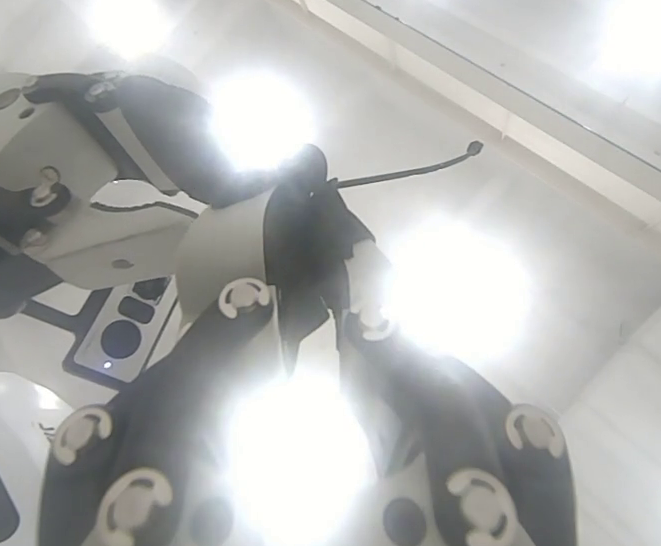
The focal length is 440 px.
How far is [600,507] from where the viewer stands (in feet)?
14.302

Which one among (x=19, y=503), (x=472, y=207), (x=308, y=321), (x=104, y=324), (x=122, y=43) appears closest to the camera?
(x=308, y=321)

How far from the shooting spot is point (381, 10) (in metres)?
3.998

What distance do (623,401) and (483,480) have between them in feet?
15.903

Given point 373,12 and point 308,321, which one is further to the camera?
point 373,12

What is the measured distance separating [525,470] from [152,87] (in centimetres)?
15.9

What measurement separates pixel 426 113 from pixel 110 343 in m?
4.960

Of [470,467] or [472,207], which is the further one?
[472,207]

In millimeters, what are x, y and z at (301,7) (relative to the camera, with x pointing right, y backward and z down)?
(-363, -5084, -3355)

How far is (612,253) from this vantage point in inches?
156.98

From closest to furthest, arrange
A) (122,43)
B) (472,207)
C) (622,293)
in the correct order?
(622,293), (472,207), (122,43)

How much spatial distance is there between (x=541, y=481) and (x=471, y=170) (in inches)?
188.83

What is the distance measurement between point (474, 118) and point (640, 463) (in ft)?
10.760

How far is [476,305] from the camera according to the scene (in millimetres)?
4705

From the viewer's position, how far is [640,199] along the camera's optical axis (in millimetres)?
3299

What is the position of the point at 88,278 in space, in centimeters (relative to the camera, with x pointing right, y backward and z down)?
(-8.5, -15.5, 0.0)

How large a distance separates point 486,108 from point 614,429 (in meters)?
2.993

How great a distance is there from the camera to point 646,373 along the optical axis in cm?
398.3

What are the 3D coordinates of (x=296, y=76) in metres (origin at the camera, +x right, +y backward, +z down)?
(-0.440, -5.366, -2.572)

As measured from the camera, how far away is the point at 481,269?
4619 millimetres

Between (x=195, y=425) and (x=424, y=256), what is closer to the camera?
(x=195, y=425)

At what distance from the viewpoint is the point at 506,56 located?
374.6 cm

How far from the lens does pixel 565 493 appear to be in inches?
3.02
